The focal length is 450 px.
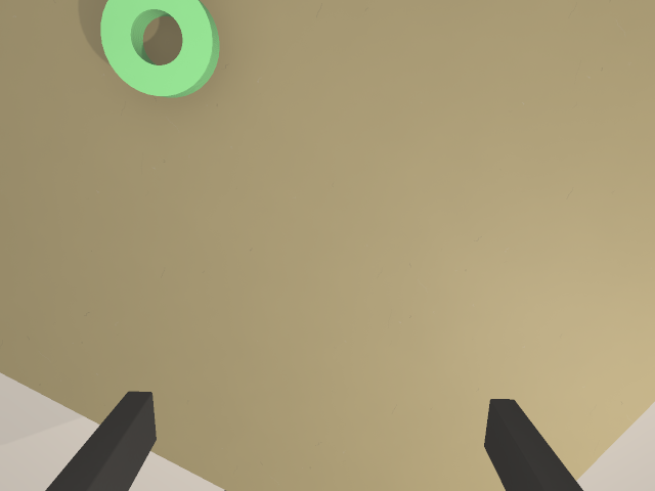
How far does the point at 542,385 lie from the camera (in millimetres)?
362

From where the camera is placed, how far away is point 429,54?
29.6 cm

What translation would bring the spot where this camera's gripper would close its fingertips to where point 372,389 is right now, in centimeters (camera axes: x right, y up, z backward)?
(3.8, -6.5, -23.2)

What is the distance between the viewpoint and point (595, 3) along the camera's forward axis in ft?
0.943

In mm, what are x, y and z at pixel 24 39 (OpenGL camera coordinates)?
(-200, 136, -294)

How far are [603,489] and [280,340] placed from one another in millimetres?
1509

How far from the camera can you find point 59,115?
30.7 centimetres

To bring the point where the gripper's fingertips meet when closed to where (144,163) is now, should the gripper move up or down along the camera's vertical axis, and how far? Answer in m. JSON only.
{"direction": "up", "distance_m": 0.110}

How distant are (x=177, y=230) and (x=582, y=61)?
0.303m

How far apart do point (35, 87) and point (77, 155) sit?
50 millimetres

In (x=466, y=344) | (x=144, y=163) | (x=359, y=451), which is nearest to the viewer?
(x=144, y=163)

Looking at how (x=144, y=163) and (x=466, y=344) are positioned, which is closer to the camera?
(x=144, y=163)

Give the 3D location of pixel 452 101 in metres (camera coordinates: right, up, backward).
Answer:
(0.085, 0.098, -0.304)

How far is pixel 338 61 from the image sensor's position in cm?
29.7

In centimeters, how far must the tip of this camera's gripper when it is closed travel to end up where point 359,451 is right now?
27.9

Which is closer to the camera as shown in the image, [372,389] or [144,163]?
[144,163]

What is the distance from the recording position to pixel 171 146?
312mm

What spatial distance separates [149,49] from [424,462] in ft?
1.260

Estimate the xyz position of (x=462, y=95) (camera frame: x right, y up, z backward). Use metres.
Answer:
(0.091, 0.102, -0.303)

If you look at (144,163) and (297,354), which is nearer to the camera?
(144,163)

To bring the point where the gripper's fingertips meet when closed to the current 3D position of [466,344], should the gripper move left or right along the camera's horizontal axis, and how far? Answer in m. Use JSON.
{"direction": "right", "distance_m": 0.111}

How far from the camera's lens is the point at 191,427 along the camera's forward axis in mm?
374

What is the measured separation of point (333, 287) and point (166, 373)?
0.153 m

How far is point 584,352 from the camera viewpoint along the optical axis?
35.4 centimetres

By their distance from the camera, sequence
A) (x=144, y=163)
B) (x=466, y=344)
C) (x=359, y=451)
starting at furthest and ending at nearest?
(x=359, y=451) > (x=466, y=344) > (x=144, y=163)

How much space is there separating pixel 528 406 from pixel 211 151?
32.1cm

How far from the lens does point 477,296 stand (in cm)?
34.2
